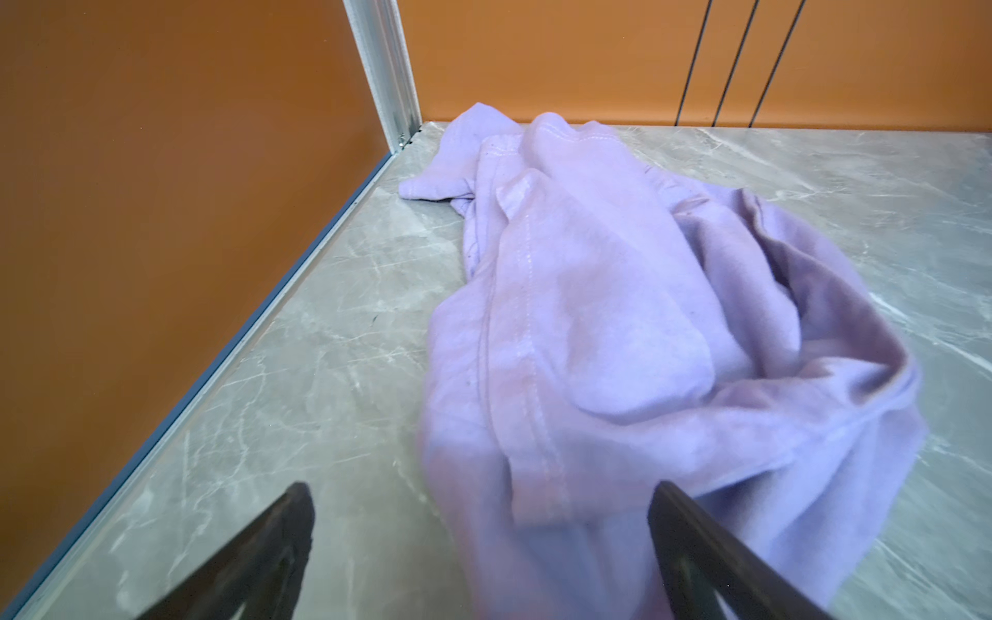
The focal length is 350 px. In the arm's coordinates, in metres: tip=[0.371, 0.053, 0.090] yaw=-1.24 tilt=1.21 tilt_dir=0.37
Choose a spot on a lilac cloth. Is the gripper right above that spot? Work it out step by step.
Lilac cloth: pixel (618, 332)
Where the gripper would land: (496, 545)
Error right in the picture: about 0.053 m
Error up in the picture: about 0.059 m
Picture right, in the arm's axes = (cos(yaw), sin(yaw)) = (cos(-1.24), sin(-1.24)) = (0.325, -0.946)
Picture up, in the arm's axes = (-sin(yaw), cos(yaw)) = (0.946, 0.325)
Move = error right * picture right + error up * picture up = 0.053 * (0.325, -0.946) + 0.059 * (0.946, 0.325) = (0.073, -0.031) m
Goal = tip + move = (0.371, 0.053) + (0.073, -0.031) = (0.444, 0.022) m
Length of the move = sqrt(0.073^2 + (-0.031)^2) = 0.079 m
Lined up (within 0.02 m)? 0.079 >= 0.02, so no
